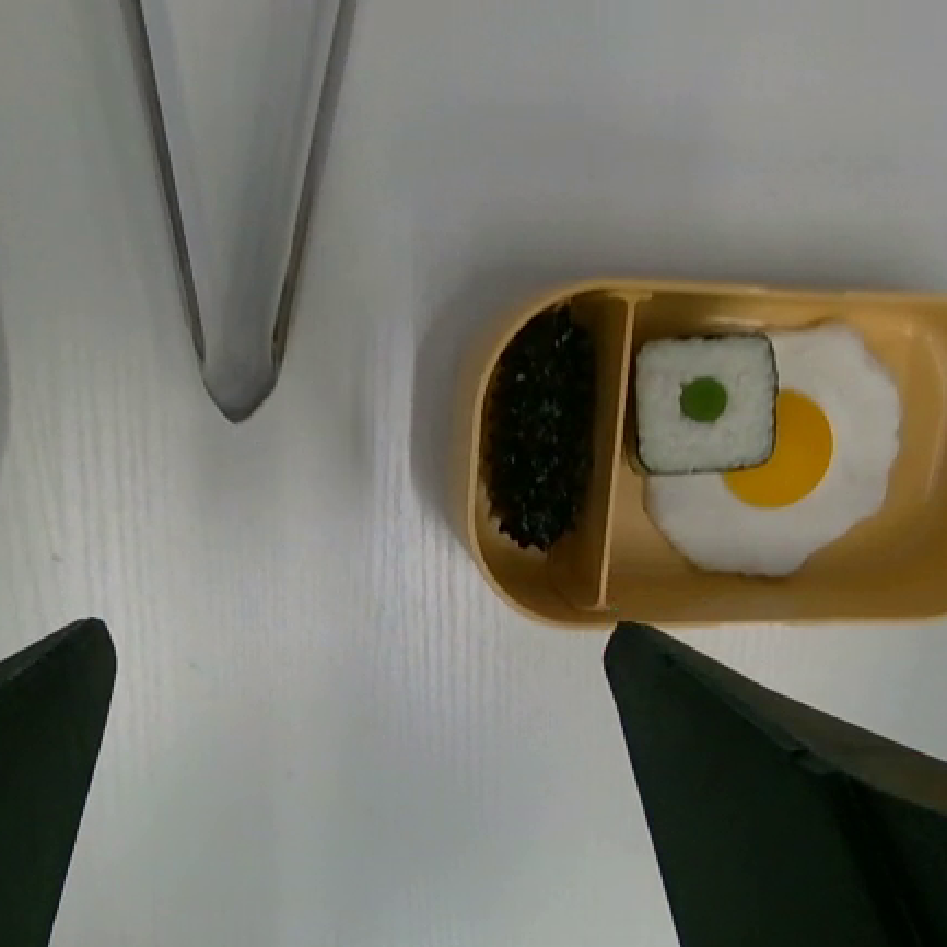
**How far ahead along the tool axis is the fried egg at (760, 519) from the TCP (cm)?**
11.0 centimeters

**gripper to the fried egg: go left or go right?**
right

